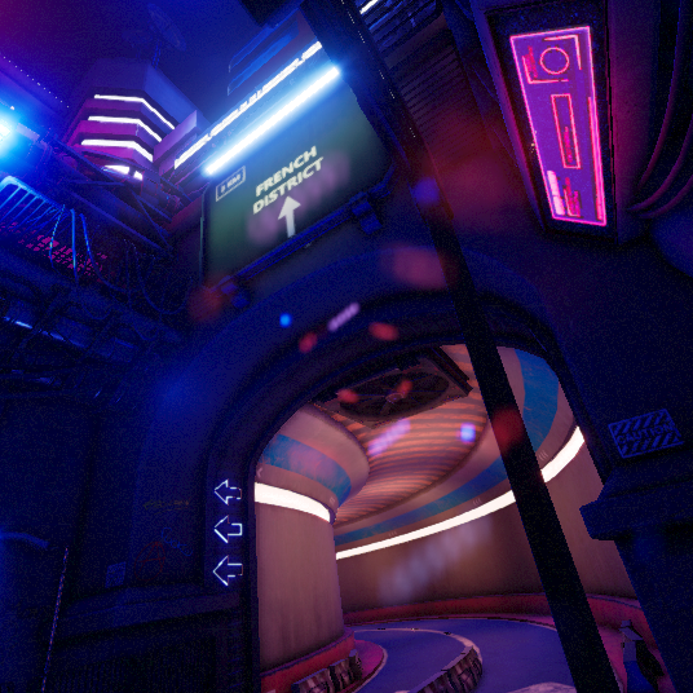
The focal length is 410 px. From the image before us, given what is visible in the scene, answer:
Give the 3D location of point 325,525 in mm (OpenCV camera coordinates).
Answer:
(-1267, 10997, 24764)

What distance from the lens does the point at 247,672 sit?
13.9m

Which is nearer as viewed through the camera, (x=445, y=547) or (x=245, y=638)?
(x=245, y=638)

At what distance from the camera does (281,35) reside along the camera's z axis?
43258 mm

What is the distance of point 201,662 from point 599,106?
15.9 m

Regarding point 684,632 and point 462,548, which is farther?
point 462,548

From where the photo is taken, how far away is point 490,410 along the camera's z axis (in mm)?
2825

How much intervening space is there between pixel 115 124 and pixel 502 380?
3357 centimetres

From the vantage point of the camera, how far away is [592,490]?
1845cm

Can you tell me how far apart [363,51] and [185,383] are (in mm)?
13465

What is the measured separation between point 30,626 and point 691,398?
57.9ft

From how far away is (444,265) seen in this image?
138 inches

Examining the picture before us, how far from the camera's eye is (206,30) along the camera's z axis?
55.2 m

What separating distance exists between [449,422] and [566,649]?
24.6 metres

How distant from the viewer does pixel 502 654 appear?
698 inches

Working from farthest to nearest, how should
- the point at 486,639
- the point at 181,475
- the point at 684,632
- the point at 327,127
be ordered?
the point at 486,639 > the point at 181,475 > the point at 327,127 > the point at 684,632

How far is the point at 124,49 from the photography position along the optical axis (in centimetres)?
4620

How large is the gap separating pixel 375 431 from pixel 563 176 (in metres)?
19.7

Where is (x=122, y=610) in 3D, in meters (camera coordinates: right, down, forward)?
(-6.02, 7.14, 11.01)

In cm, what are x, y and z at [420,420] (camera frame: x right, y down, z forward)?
(464, 467, 2520)

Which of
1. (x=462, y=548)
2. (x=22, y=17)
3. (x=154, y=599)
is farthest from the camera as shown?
(x=22, y=17)

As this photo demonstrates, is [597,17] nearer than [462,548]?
Yes

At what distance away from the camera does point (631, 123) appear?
5.69 metres
